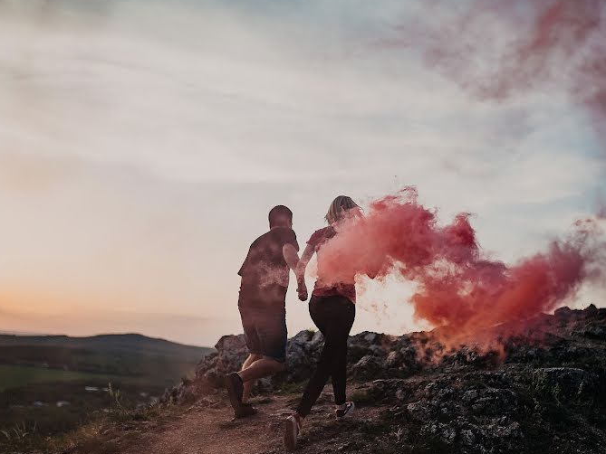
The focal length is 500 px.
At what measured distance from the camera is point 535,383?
881 centimetres

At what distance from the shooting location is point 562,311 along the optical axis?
1431 cm

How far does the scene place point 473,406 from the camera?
8.02m

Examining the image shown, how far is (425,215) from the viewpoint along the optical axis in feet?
29.8

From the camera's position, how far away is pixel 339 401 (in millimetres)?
8272

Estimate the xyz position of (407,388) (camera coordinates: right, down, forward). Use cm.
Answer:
(204, 316, 962)

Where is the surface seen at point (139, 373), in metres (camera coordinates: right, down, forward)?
(-23.93, 21.82, 75.74)

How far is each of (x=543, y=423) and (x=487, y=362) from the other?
3.39m

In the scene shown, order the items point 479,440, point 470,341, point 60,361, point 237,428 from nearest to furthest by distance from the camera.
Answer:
point 479,440, point 237,428, point 470,341, point 60,361

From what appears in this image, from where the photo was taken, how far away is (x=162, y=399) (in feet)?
49.0

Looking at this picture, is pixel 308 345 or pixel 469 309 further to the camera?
pixel 308 345

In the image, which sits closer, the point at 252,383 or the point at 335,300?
the point at 335,300

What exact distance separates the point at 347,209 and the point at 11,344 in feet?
254

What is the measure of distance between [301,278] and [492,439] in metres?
3.76

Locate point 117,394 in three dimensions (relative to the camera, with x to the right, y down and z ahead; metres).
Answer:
(-4.19, 3.82, 11.65)

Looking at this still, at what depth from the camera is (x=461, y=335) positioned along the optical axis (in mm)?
10473

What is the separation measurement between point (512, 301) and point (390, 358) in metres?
3.36

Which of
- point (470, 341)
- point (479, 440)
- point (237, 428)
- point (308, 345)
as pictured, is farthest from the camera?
point (308, 345)

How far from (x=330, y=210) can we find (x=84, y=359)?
78.0m

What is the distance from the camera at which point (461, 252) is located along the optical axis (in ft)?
30.6

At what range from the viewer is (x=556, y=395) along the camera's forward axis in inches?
332

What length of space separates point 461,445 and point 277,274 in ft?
13.9

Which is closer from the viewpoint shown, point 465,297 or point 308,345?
point 465,297
